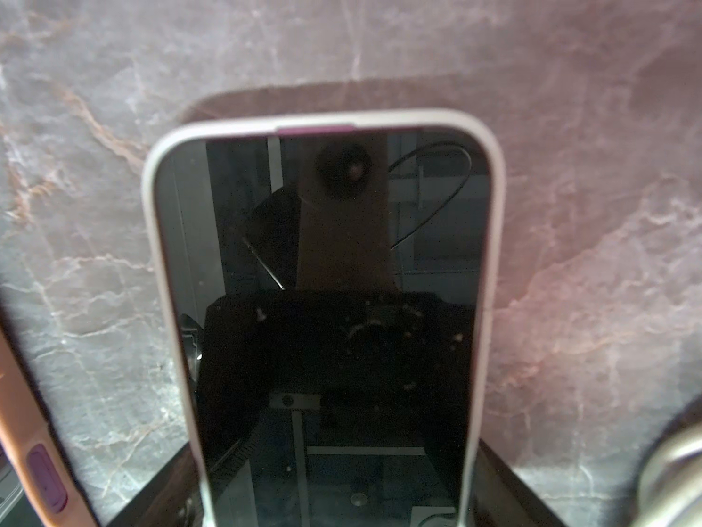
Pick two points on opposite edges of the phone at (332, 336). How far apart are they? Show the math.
Actual span: about 7.9 cm
Endpoints: (171, 338), (489, 336)
Span in the image = sqrt((489 - 171)^2 + (338 - 336)^2) = 318 px
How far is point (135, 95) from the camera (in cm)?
7.1
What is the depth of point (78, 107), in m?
0.072
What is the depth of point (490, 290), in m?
0.077
